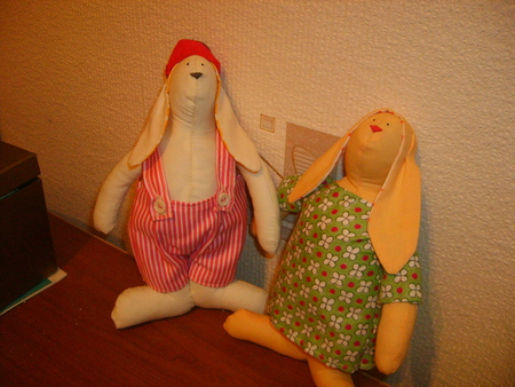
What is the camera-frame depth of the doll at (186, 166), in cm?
57.5
